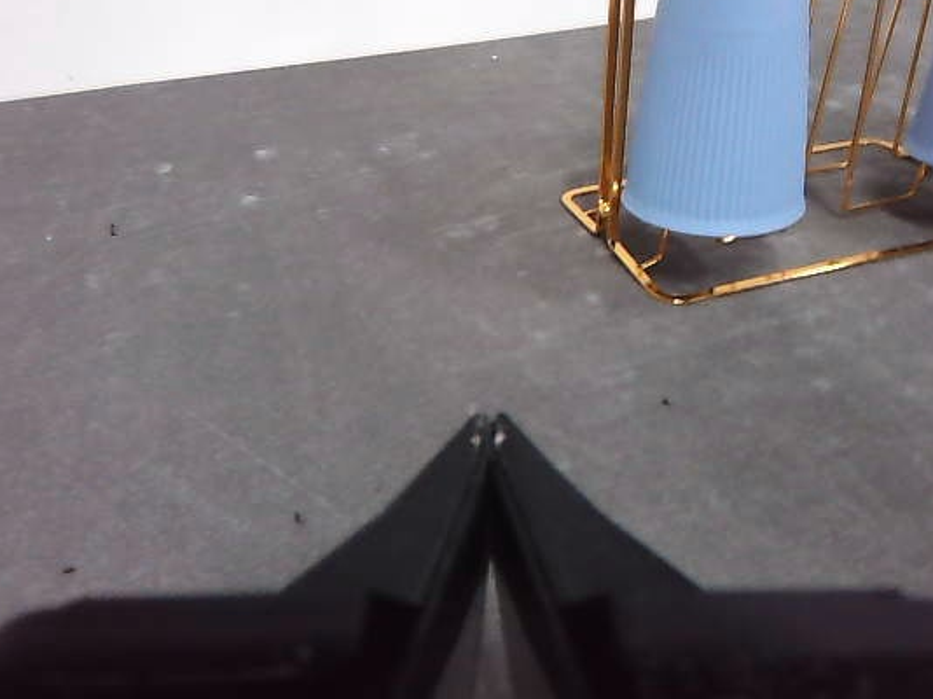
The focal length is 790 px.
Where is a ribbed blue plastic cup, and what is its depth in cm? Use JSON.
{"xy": [717, 138], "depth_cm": 32.4}
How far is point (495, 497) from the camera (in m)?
0.11
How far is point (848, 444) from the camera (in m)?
0.29
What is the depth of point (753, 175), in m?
0.33
